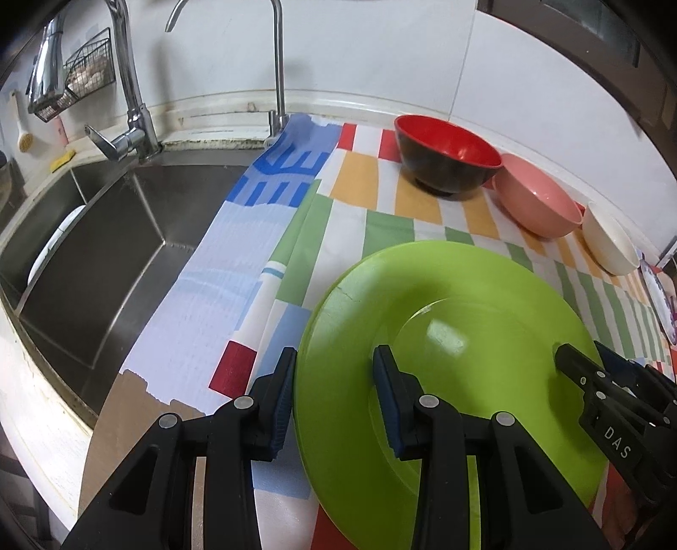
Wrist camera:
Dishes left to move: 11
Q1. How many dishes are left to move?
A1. 11 dishes

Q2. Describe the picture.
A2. Black grippers are at a large green plate on a colorful striped cloth, with three bowls behind it and a metal sink to the left.

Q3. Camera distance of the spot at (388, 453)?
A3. 3.6 in

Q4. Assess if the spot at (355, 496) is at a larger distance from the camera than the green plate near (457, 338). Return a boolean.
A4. false

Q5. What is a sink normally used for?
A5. It is used for washing things such as dishes and hands.

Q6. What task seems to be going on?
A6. The gripper seems to be handling a green plate on the counter.

